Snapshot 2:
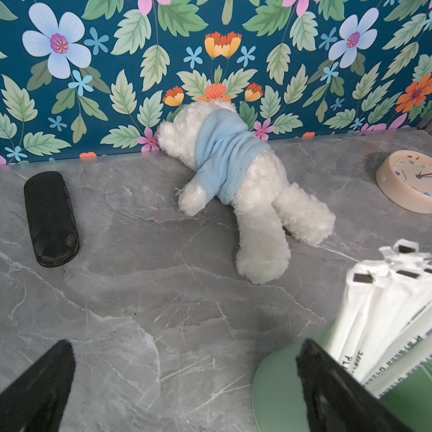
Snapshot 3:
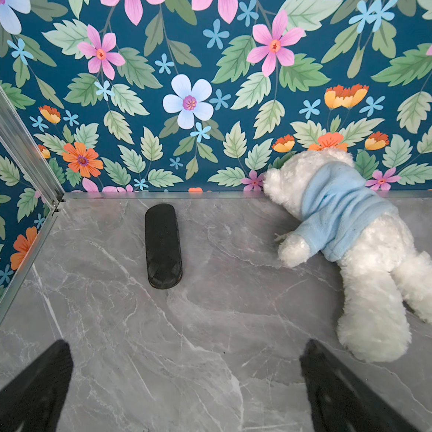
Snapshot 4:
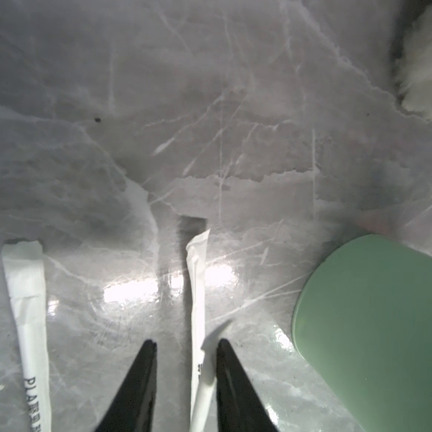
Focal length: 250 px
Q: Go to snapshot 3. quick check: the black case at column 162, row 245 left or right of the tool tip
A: Left
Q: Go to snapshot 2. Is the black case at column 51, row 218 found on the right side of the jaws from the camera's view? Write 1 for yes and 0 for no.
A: 0
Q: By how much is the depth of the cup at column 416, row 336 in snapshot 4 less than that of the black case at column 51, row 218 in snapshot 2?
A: 24.8 cm
